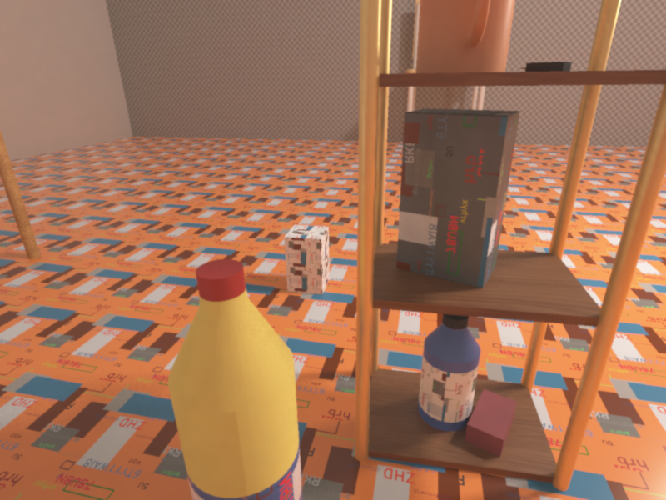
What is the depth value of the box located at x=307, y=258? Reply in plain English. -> 83.5 centimeters.
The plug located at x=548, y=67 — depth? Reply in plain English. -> Approximately 37.4 centimeters.
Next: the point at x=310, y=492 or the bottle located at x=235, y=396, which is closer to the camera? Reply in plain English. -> That's the bottle located at x=235, y=396.
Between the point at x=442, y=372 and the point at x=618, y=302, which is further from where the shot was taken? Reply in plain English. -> the point at x=442, y=372
